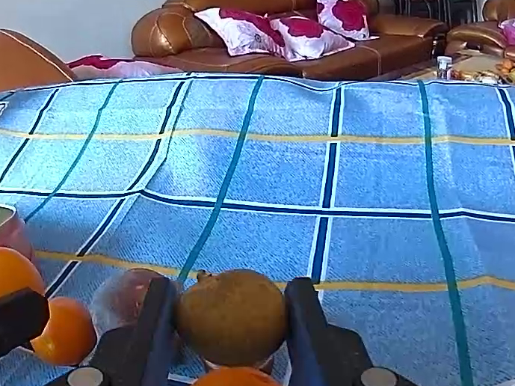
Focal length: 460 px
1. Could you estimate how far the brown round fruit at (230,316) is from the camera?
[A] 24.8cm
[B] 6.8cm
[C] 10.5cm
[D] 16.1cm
[C]
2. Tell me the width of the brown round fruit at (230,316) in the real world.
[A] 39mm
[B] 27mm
[B]
